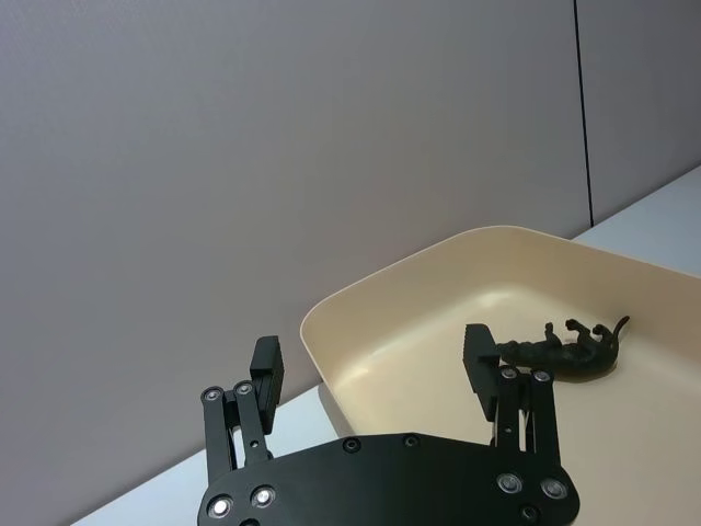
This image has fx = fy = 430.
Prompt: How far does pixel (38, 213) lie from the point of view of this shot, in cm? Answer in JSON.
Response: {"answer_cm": 28.7}

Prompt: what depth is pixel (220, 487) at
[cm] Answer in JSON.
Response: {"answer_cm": 11.6}

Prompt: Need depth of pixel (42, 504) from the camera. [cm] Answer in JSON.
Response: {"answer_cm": 33.5}

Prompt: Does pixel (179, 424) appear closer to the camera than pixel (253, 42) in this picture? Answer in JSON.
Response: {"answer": false}

